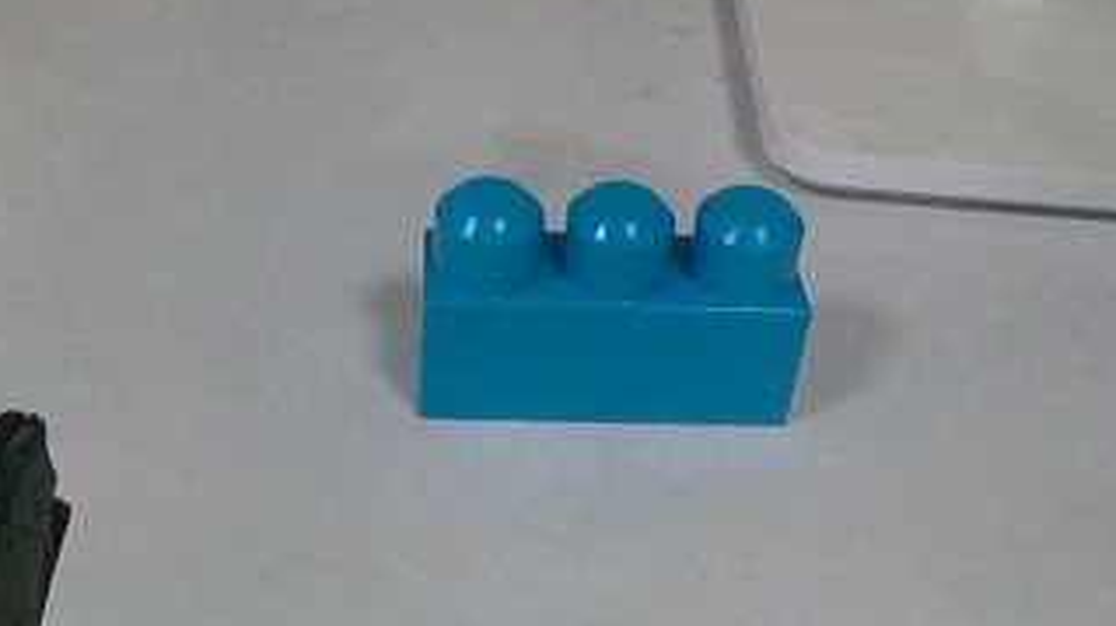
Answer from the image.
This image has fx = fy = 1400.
How long is the blue brick @ <603, 319>, as best you can tell? A rough figure will do. Don't use digits.
Answer:
nine centimetres
Before I pick it up, is the blue brick @ <603, 319> wider than 10 centimetres? True or false?
Answer:
false
